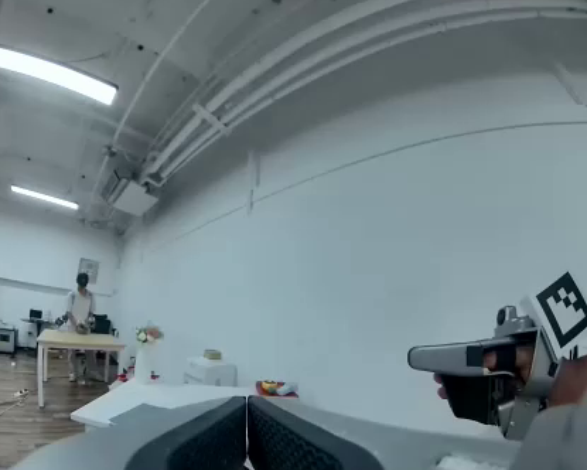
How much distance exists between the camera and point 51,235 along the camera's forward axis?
304.5cm

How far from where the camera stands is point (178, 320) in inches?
78.53

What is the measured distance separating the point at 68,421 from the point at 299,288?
2569 millimetres

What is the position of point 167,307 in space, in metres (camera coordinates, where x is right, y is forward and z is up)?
(-1.529, 2.210, -0.845)

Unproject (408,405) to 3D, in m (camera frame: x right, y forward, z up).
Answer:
(0.593, 0.784, -0.754)

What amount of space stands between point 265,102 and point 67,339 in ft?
10.498

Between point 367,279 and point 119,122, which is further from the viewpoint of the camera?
point 119,122

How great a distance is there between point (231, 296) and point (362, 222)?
3.754 ft

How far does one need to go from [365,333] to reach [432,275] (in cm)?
43.9

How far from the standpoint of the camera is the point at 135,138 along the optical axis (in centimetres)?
264.6

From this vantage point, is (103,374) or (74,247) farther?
(74,247)

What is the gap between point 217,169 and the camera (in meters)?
2.539

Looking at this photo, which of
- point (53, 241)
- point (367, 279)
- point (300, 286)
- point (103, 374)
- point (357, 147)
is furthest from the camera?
point (53, 241)

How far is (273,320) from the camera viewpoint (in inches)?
53.64

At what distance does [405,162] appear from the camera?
4.215ft

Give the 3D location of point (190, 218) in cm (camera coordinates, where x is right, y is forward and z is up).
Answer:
(-127.5, 253.4, 24.9)

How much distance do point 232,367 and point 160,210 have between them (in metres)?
3.063

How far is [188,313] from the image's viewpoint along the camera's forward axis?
192.6 cm

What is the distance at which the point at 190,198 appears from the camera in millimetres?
2714

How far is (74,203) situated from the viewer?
271.4cm

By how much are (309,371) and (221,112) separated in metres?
2.202

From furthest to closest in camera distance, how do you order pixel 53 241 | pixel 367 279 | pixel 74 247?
pixel 74 247, pixel 53 241, pixel 367 279

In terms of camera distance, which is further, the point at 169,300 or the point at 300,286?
the point at 169,300
